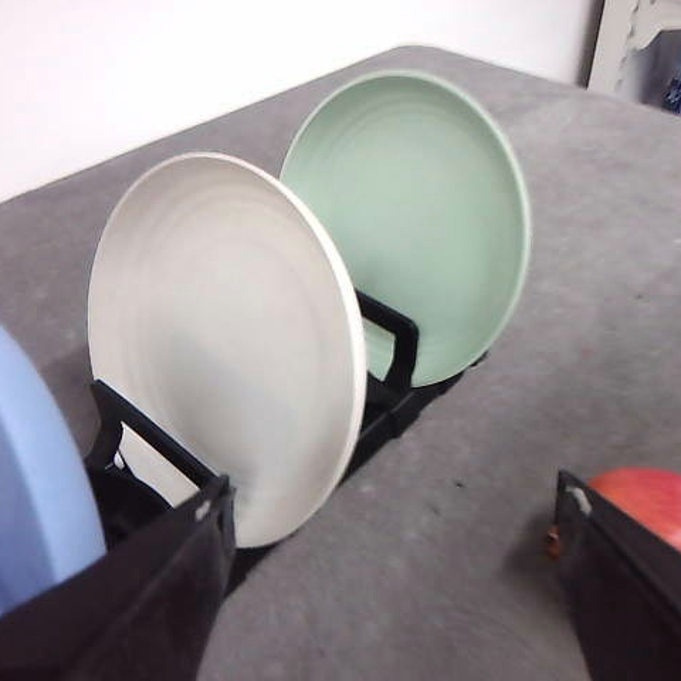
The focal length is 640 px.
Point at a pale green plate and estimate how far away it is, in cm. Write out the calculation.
Location: (410, 176)
Opposite edges: (346, 85), (503, 328)
Span in the image = √((503 − 346)² + (328 − 85)²) = 289 px
True span ≈ 19.3 cm
Depth = focal length × true span / span in the image = 640 × 19.3 / 289 = 42.7 cm
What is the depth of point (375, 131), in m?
0.443
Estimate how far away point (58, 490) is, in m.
0.201
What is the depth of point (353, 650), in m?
0.328
